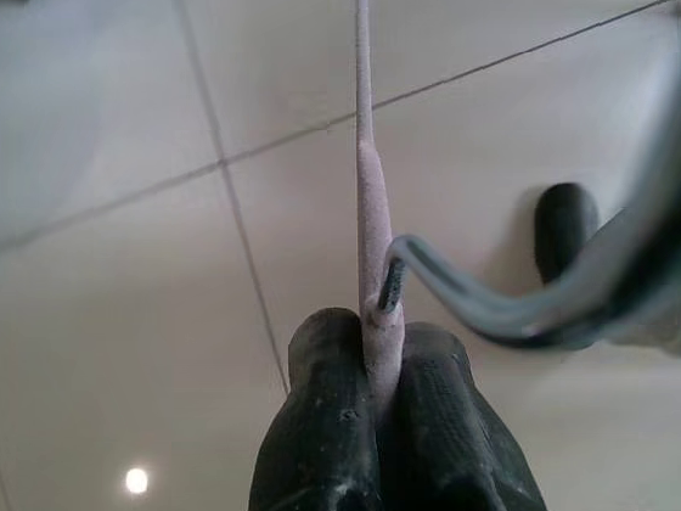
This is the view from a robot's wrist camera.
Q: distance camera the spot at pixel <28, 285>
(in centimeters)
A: 81.4 cm.
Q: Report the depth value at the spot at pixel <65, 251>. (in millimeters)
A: 788 mm.
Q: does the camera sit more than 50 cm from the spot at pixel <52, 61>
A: Yes.
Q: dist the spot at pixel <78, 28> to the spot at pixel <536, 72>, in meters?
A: 0.691 m.
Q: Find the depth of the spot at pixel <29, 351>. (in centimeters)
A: 81.6 cm.
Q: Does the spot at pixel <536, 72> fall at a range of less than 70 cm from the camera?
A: Yes.
